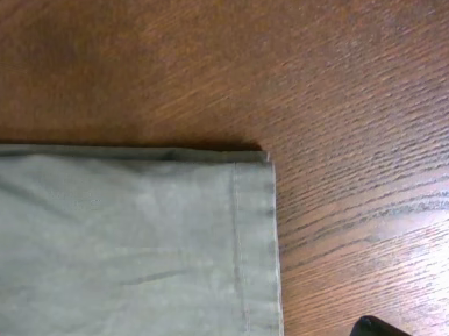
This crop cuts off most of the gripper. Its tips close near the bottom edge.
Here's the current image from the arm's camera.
Prompt: How far are the gripper fingertips from the cloth at (101, 243)? No need to be exact. Write numbers in words.
Response: twelve centimetres

